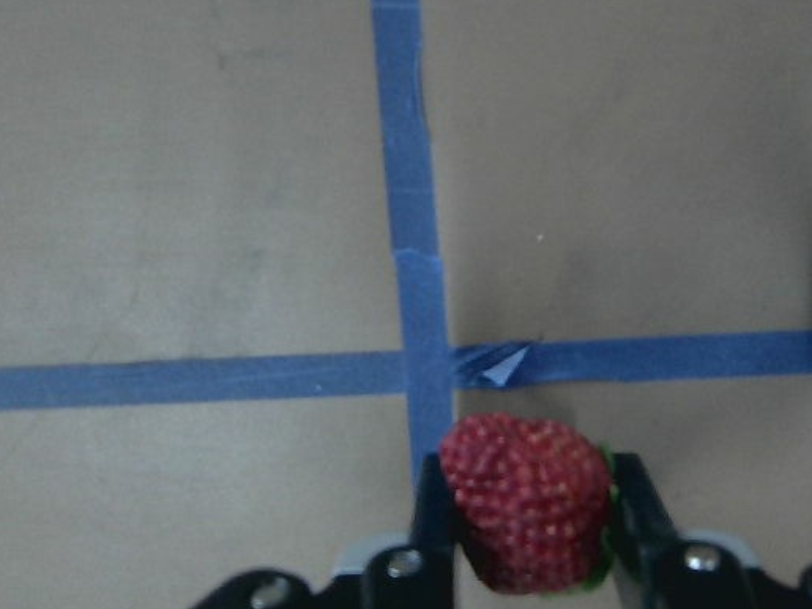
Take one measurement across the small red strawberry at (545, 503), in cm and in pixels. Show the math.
True span: about 3.0 cm
Edge pixels: (456, 503), (609, 503)
Span in the image = 609 - 456 = 153 px
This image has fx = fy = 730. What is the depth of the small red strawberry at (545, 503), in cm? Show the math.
Distance = focal length * true span / span in the image = 730 * 3.0 / 153 = 14.3 cm
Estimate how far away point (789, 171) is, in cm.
15.4
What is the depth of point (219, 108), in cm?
15.4
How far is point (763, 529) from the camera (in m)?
0.168
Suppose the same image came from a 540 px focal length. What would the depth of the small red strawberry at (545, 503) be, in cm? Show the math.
Distance = focal length * true span / span in the image = 540 * 3.0 / 153 = 10.6 cm
